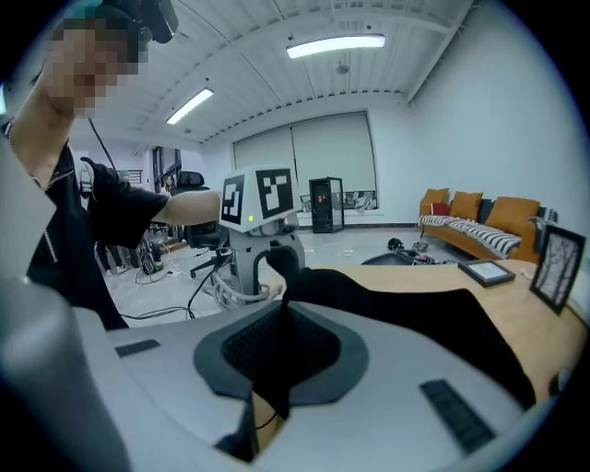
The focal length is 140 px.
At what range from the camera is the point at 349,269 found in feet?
1.099

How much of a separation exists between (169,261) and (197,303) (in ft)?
4.931

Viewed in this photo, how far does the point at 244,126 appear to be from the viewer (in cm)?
290.3

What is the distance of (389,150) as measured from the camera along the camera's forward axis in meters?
2.082

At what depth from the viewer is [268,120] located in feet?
8.782

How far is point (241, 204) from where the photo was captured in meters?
0.129

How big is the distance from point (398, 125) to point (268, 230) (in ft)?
11.376

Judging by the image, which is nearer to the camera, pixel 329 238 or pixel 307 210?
pixel 329 238

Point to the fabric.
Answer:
[277, 364]

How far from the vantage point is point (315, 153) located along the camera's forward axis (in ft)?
8.935

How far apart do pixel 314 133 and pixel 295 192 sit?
331.5 cm

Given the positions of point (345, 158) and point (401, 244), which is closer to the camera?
point (401, 244)

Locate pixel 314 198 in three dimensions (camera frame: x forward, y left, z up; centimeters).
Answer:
(258.4, -51.3, 70.9)

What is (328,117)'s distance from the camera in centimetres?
240.6

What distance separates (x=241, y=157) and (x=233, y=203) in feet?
13.093

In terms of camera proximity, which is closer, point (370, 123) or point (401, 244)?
point (401, 244)

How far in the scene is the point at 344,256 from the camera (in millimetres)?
1518

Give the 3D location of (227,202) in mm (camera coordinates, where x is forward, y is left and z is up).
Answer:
(149, 69, 38)
